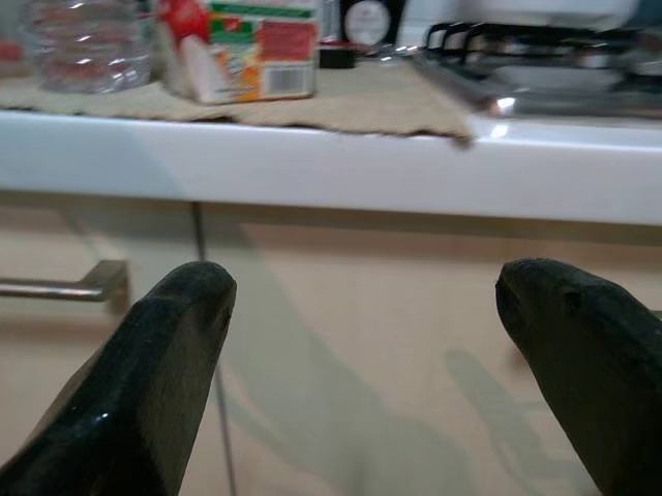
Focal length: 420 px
distance camera pixel (x=443, y=337)
Roughly is fine.
25 cm
How far does pixel (x=151, y=96) lie from the point of view of this shot? Roughly is fine.
22 cm
How far off is pixel (x=226, y=150) from whoever took this picture? Roughly is fine.
19 cm
What distance separates pixel (x=552, y=167) from the camera? Roughly is fine.
18 cm
Camera distance of pixel (x=562, y=22)? Roughly is fine.
44 cm
Determine whether pixel (x=652, y=137) is located at a distance greater than 15 cm from the camera. Return a boolean.
true
Under 9 cm from the camera, pixel (x=90, y=66)? Return a boolean.
false
